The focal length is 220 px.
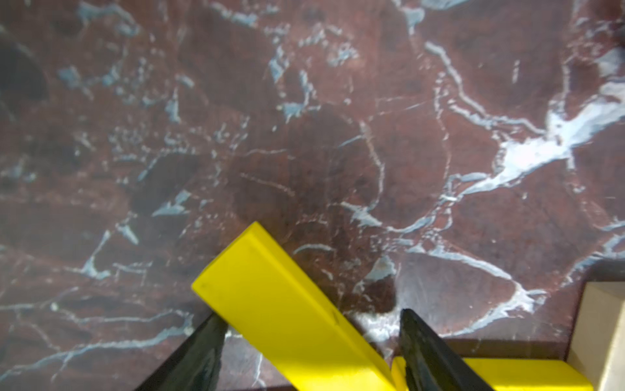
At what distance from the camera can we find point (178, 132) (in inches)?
3.34

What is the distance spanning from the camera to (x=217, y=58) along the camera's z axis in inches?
3.22

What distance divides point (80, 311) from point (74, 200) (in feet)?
0.148

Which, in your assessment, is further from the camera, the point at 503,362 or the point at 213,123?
the point at 503,362

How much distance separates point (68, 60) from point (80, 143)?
2.7 cm

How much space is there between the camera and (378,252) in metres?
0.098

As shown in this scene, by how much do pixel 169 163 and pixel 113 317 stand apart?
68 millimetres

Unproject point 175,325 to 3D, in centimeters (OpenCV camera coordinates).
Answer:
(-6.0, 5.3, 9.6)

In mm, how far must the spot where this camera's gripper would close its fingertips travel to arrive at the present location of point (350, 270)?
25

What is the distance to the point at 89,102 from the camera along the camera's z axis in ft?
0.267

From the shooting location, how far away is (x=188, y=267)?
93 mm

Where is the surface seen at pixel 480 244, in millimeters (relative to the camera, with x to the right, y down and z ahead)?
(78, 21, 101)

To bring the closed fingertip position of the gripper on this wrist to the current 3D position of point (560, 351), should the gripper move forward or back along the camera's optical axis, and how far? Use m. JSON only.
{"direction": "forward", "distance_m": 0.018}

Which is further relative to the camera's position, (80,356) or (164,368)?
(80,356)

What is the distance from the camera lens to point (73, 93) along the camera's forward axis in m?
0.081

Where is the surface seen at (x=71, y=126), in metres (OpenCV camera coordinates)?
(-0.090, -0.024, 0.082)

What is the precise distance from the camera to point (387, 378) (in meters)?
0.095

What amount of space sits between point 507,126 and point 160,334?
0.172 meters

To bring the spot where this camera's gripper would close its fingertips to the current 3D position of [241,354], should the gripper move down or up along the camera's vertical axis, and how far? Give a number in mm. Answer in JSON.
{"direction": "down", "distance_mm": 19}

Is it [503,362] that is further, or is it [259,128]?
[503,362]

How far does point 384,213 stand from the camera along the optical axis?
0.096 meters

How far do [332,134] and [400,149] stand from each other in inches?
1.16

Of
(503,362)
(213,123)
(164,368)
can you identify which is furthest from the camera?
(503,362)

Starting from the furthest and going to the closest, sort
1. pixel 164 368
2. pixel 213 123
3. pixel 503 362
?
pixel 503 362, pixel 213 123, pixel 164 368

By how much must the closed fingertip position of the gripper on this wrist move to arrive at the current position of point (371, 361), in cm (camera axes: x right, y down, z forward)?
(2.5, 1.5, -0.4)

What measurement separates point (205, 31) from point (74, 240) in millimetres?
93

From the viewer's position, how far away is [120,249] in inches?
3.53
